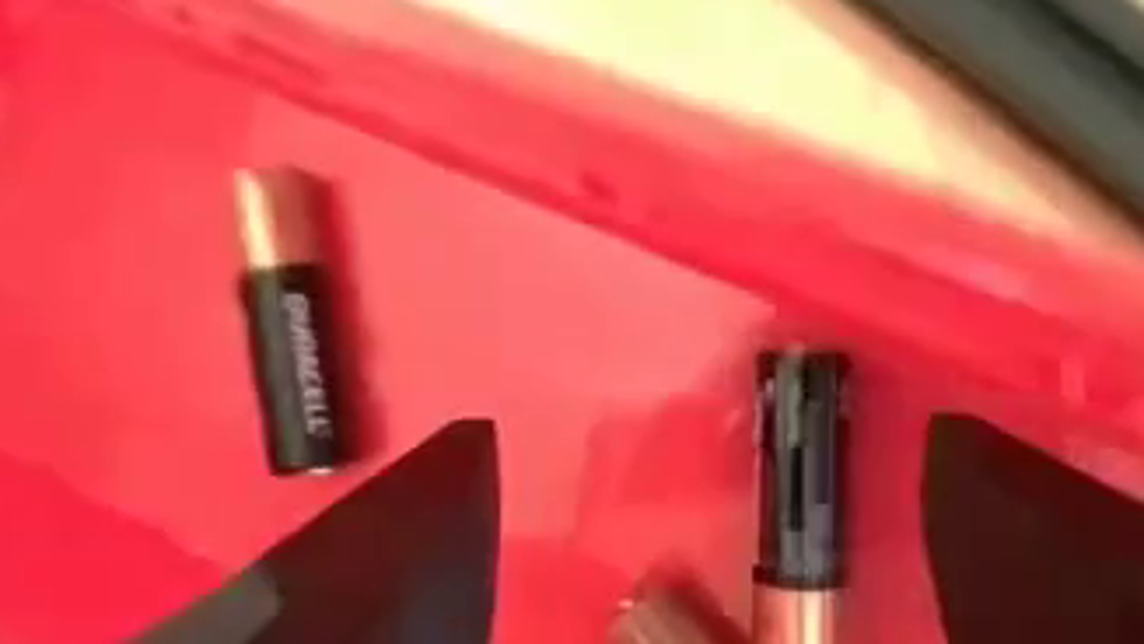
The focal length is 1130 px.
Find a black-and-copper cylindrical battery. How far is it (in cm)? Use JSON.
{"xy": [281, 243], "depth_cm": 18.1}
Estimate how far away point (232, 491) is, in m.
0.194
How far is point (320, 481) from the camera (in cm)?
19.0
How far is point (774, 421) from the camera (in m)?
0.163
